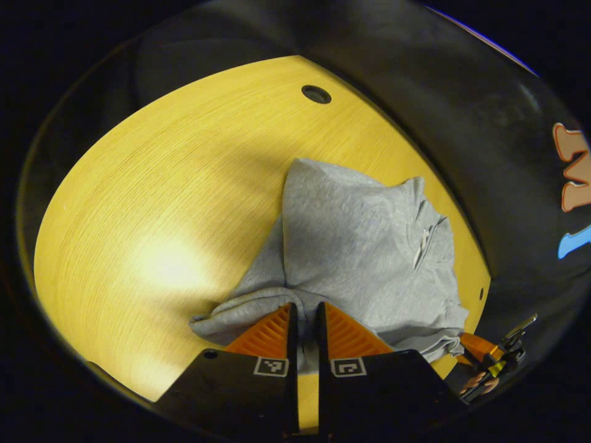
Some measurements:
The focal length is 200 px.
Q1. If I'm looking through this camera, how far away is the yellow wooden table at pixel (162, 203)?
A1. Somewhere near 14.8 centimeters.

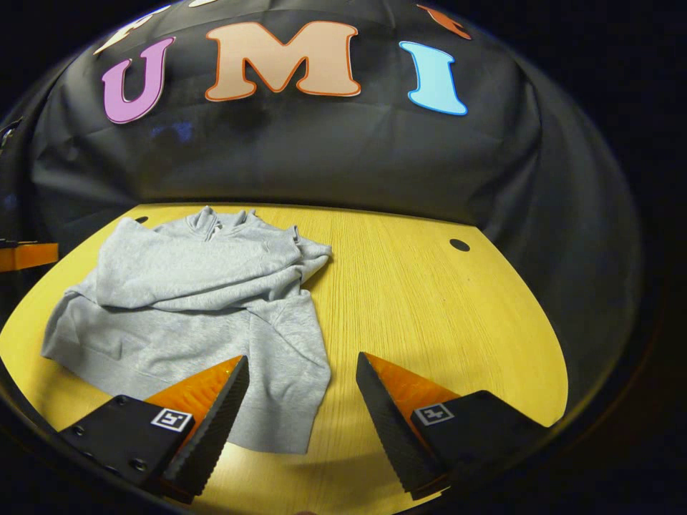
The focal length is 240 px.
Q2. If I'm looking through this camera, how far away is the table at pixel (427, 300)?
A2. Somewhere near 34.9 centimeters.

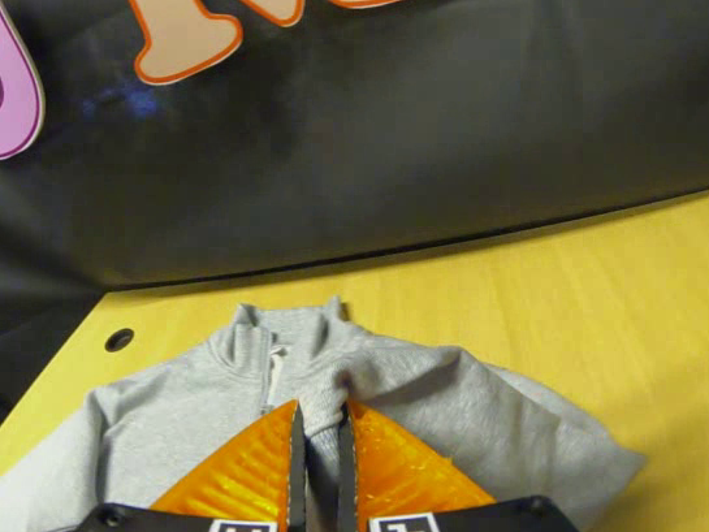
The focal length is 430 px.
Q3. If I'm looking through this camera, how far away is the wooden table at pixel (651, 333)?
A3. Somewhere near 33.1 centimeters.

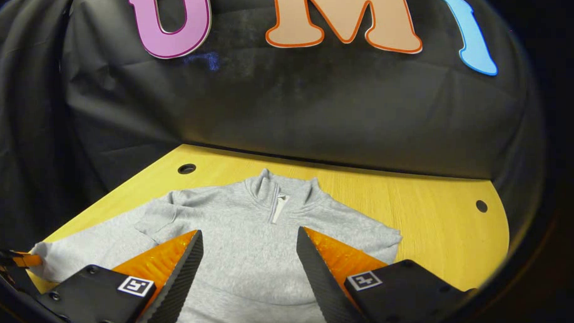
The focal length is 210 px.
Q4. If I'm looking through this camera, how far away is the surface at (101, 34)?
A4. Somewhere near 26.8 centimeters.

